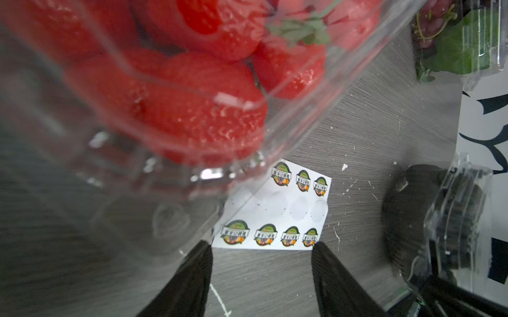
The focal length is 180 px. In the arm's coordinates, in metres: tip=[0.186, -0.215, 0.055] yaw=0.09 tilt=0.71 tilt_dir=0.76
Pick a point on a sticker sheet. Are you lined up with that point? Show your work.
Sticker sheet: pixel (277, 208)
Where the gripper would land if it went straight down: (227, 224)
Gap right in the picture ≈ 0.045 m
Gap up in the picture ≈ 0.003 m
Picture right, in the arm's axes = (cos(yaw), sin(yaw)) = (cos(0.09), sin(0.09)) = (0.996, 0.090)
Picture up, in the arm's axes = (-sin(yaw), cos(yaw)) = (-0.090, 0.996)
Move = gap right × picture right + gap up × picture up = 0.045 × (0.996, 0.090) + 0.003 × (-0.090, 0.996) = (0.045, 0.007) m
New position = tip + move = (0.186, -0.215) + (0.045, 0.007) = (0.231, -0.208) m
Length of the move = √(0.045² + 0.007²) = 0.046 m
Lined up (within 0.02 m)? 0.046 ≥ 0.02, so no
